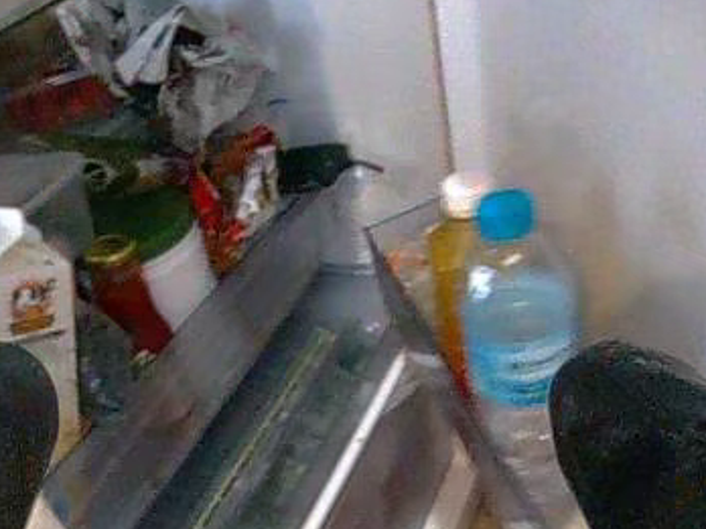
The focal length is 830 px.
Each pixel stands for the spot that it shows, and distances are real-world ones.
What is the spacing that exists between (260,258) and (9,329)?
0.30 metres

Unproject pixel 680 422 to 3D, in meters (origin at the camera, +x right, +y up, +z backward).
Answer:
(0.031, -0.015, -0.081)

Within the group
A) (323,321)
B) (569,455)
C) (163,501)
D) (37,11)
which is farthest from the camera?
(323,321)

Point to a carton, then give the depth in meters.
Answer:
(13, 296), 0.485 meters

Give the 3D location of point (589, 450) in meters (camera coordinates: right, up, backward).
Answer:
(0.027, -0.021, -0.096)

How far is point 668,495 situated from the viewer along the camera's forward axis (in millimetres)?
80

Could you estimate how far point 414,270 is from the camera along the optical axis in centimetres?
70.4

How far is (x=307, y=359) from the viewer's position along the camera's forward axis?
797mm

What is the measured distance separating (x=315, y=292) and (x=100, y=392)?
34.9 centimetres

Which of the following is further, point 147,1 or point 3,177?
point 147,1

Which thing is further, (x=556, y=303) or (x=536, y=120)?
(x=536, y=120)

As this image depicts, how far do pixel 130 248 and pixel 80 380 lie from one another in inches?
4.19

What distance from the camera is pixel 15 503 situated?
0.08 meters

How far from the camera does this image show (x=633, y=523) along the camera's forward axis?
0.09 meters

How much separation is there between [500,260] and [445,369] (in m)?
0.18

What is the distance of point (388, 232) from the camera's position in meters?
0.81

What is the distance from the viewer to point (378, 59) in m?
0.74

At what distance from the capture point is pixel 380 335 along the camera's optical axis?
2.708 ft
